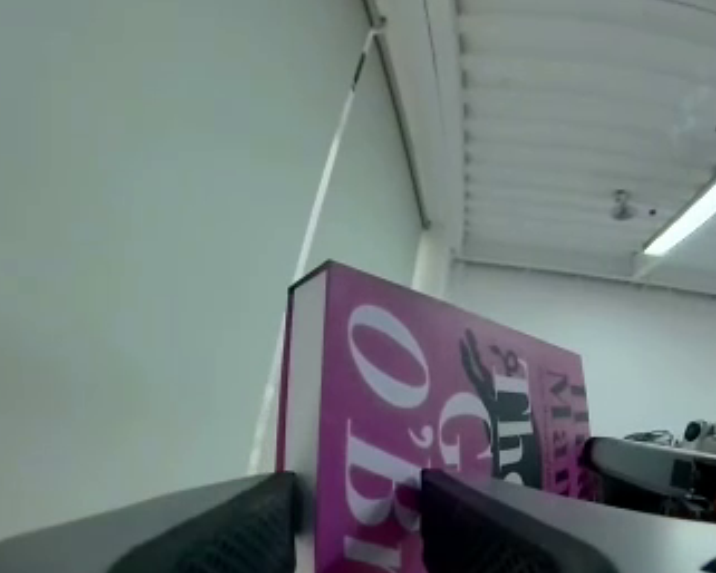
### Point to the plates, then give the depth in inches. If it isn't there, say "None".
None

### Report the depth value at the book at pixel 391,453. (in inches)
If it isn't there, say "None".
3.7 inches.

